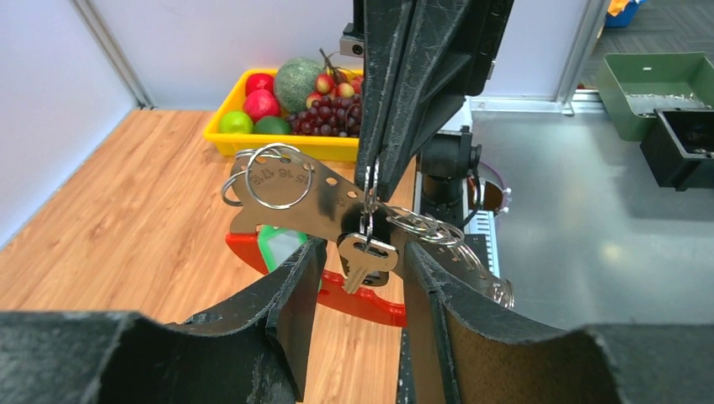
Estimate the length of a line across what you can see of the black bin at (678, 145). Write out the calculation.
Actual size: about 13.9 cm
Edge pixels: (677, 108), (677, 190)
Size in the image = 190 - 108 = 82 px
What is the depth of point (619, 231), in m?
0.554
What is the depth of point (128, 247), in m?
0.612
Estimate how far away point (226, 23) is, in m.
0.773
